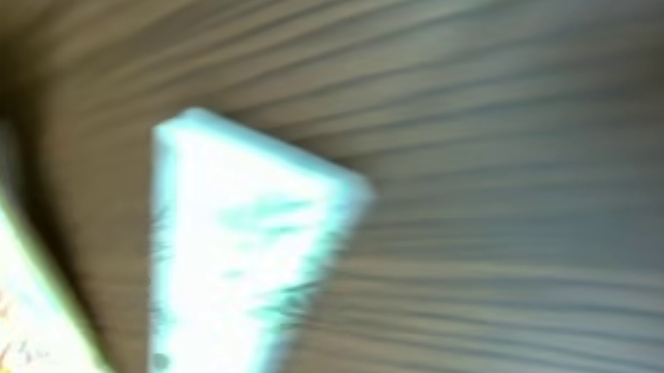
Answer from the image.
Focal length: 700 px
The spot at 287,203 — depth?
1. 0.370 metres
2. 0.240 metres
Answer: 2
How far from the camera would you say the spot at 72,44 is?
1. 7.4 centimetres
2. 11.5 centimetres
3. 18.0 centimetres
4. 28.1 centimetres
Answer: 4
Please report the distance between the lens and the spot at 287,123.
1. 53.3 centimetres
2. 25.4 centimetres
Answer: 2
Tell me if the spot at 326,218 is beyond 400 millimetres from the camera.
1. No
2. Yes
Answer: 1
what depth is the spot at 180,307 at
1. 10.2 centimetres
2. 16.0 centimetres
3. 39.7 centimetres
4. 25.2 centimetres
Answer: 4
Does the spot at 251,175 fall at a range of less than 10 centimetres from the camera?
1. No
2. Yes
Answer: 1
